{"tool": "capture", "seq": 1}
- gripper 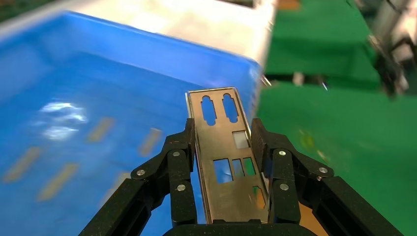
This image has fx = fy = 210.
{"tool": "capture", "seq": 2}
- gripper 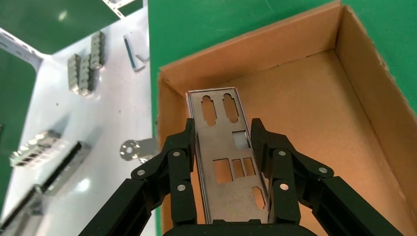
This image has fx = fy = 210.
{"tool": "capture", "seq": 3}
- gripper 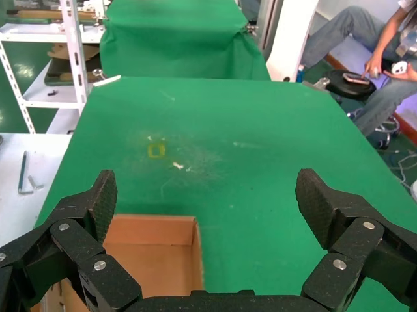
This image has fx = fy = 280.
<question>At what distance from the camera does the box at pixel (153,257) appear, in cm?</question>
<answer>35.9 cm</answer>
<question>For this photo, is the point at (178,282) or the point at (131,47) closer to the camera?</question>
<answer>the point at (178,282)</answer>
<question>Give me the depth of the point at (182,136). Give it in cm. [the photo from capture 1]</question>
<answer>13.9 cm</answer>
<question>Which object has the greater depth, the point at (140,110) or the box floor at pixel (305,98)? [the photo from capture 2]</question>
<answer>the point at (140,110)</answer>
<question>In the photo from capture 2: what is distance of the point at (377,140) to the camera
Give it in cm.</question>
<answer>17.8 cm</answer>
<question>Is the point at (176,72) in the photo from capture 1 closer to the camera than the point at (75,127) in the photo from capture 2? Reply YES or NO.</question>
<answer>YES</answer>
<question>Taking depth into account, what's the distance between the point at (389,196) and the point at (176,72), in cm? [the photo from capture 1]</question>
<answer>54.8 cm</answer>
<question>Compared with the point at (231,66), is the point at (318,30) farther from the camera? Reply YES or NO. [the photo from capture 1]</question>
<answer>YES</answer>
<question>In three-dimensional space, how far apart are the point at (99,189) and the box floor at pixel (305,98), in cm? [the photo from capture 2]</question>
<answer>39.0 cm</answer>
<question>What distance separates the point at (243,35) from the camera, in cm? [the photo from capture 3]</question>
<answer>113.2 cm</answer>
